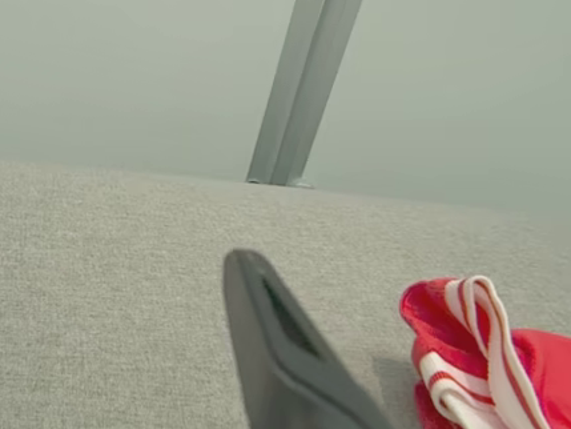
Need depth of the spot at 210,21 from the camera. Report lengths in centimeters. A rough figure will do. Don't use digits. Seventy-two centimetres
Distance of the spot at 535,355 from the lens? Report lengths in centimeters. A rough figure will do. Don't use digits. Thirty-one centimetres
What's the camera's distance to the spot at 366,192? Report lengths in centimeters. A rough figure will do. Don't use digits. Ninety centimetres
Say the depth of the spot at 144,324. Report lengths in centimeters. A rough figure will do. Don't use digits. Thirty centimetres
